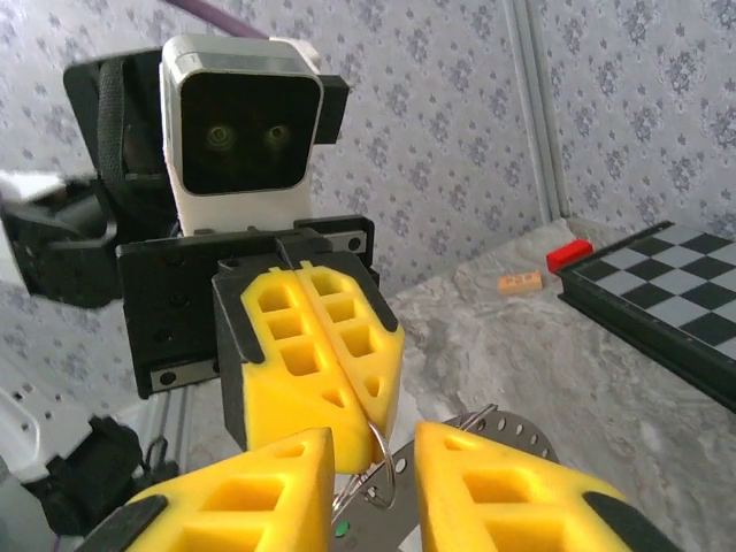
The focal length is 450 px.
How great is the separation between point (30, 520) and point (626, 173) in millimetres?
955

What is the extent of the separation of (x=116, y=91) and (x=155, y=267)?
0.313 ft

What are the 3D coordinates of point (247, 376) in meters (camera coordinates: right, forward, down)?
(-0.032, 0.118, 0.026)

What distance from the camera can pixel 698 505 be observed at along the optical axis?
0.334m

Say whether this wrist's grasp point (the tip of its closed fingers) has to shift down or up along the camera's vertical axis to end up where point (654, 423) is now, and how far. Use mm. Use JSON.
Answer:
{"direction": "down", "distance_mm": 98}

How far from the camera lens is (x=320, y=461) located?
0.249ft

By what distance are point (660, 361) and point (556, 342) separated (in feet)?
0.366

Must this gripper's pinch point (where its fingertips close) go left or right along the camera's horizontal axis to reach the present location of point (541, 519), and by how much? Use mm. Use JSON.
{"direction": "right", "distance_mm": 21}

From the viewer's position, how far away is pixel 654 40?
55.5cm

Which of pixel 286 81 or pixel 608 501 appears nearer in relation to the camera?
pixel 608 501

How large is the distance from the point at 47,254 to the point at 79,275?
0.020 m

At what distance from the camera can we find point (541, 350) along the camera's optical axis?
535mm

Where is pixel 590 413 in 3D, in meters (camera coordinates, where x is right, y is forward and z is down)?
(0.216, 0.435, 0.134)

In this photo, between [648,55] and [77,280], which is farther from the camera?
[648,55]

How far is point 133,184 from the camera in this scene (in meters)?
0.213

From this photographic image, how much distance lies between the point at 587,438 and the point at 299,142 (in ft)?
1.300

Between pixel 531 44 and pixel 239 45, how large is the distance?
2.437 feet

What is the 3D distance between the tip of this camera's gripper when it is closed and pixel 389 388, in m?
0.032

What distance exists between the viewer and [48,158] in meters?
0.611

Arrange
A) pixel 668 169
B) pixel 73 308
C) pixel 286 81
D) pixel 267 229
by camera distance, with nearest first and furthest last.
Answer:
1. pixel 286 81
2. pixel 267 229
3. pixel 668 169
4. pixel 73 308

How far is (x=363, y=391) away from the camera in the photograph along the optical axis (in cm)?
12.1

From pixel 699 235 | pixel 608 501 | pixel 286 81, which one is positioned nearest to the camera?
pixel 608 501

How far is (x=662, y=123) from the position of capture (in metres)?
0.590

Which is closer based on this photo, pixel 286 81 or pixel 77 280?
pixel 286 81

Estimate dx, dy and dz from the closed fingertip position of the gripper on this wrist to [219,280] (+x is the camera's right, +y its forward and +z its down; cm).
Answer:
(-4.8, 4.6, -3.4)

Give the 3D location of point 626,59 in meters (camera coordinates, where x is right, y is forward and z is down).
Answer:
(0.348, 0.603, -0.295)

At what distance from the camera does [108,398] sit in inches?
28.98
